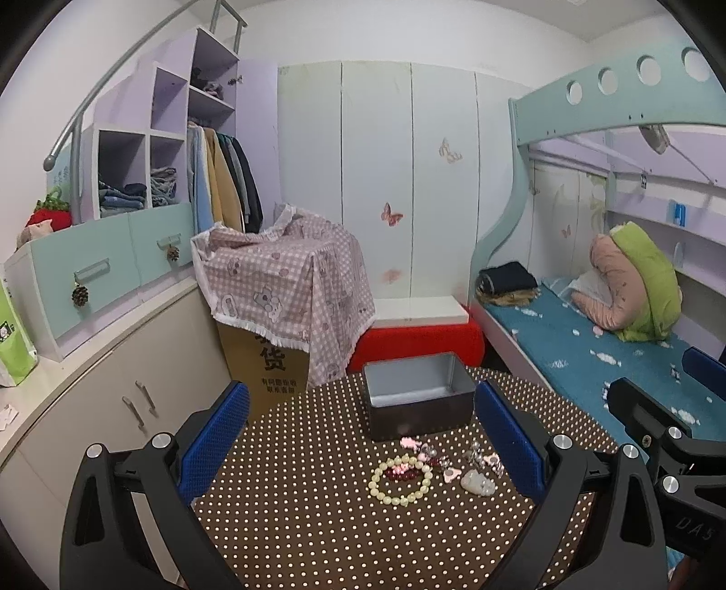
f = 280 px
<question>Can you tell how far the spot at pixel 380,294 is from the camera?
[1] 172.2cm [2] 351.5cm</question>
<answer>1</answer>
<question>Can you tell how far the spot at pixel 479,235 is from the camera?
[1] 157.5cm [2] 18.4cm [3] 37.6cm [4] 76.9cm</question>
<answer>1</answer>
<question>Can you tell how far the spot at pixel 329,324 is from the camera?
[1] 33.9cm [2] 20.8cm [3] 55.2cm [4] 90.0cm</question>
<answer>4</answer>
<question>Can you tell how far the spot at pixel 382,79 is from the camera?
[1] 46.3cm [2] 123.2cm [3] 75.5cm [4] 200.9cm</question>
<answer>2</answer>
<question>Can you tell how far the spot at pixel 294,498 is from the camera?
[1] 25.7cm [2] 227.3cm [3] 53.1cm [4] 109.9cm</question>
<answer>1</answer>
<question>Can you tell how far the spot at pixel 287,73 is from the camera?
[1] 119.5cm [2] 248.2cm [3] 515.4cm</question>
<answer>1</answer>
